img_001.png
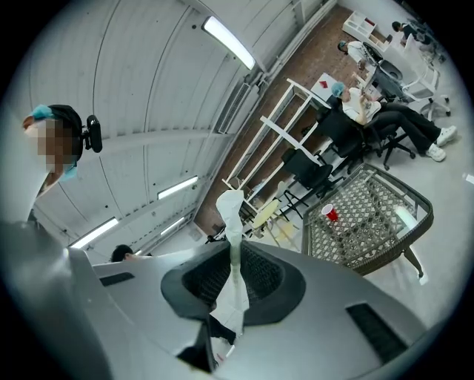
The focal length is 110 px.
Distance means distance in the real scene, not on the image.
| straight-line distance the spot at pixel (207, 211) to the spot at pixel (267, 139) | 4.32 m. |
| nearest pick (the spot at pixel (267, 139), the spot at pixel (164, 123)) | The spot at pixel (164, 123). |
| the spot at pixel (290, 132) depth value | 2.50 m. |
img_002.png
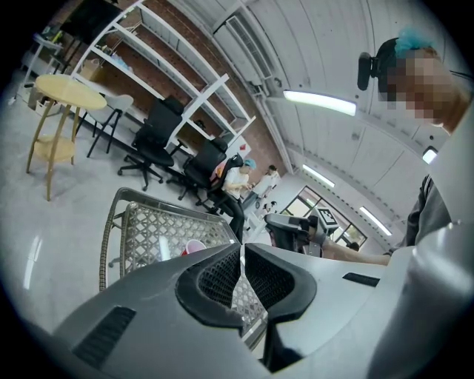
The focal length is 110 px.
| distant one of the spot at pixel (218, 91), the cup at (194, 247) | The spot at pixel (218, 91). |
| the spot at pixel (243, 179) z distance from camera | 1.78 m. |
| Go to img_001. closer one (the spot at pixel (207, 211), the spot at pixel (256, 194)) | The spot at pixel (256, 194). |
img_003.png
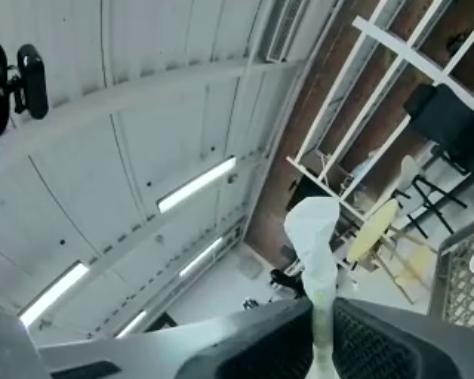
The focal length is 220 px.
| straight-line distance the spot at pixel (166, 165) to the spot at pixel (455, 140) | 3.13 m. |
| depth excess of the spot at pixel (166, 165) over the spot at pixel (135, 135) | 0.64 m. |
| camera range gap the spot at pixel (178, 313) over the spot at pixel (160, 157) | 3.09 m. |
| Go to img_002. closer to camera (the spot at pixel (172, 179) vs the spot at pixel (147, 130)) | The spot at pixel (147, 130). |
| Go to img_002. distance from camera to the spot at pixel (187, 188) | 1.85 m. |
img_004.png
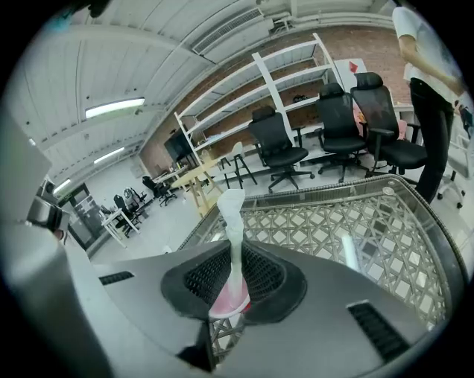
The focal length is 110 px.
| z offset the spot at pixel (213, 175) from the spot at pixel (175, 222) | 0.78 m. |
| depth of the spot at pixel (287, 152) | 1.37 m. |
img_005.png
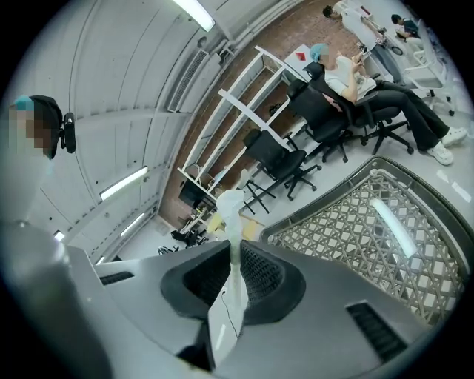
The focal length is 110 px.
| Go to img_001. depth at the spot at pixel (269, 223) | 3.24 m. |
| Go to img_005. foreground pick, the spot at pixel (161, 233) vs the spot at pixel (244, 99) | The spot at pixel (244, 99). |
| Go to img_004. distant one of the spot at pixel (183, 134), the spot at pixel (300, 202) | The spot at pixel (183, 134). |
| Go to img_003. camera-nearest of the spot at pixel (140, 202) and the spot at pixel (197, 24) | The spot at pixel (197, 24). |
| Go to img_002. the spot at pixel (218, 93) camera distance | 1.93 m. |
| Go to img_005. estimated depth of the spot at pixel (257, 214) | 2.12 m. |
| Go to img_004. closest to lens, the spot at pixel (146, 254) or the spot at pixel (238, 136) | The spot at pixel (146, 254). |
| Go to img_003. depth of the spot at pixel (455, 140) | 1.23 m. |
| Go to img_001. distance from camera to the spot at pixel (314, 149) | 2.36 m. |
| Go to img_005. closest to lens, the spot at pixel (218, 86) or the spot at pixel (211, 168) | The spot at pixel (218, 86). |
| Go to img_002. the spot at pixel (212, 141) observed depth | 1.93 m. |
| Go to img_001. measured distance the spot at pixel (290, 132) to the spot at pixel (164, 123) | 2.75 m. |
